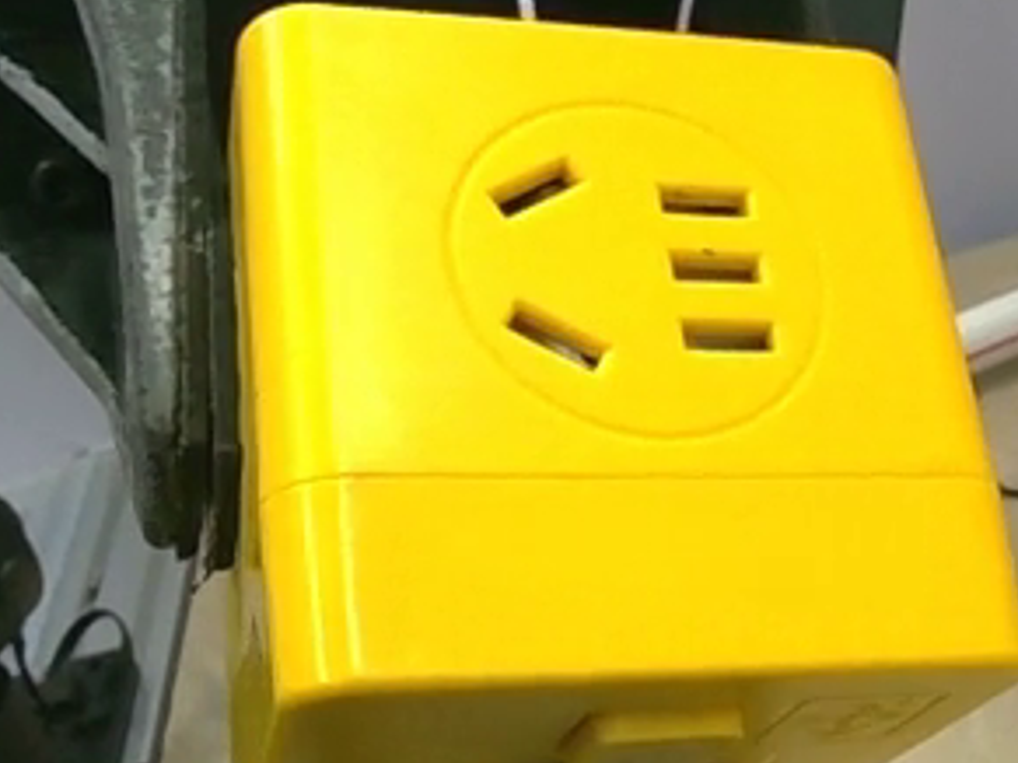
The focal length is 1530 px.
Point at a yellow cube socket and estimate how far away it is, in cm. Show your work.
Pixel: (620, 558)
Opposite edges: (246, 435), (981, 435)
Span in pixels = 981 - 246 = 735 px
Physical span ~ 5.6 cm
Depth = focal length * physical span / span in pixels = 1530 * 5.6 / 735 = 11.7 cm
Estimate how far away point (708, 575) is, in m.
0.11
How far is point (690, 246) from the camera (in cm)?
11.9
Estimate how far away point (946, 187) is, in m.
0.73
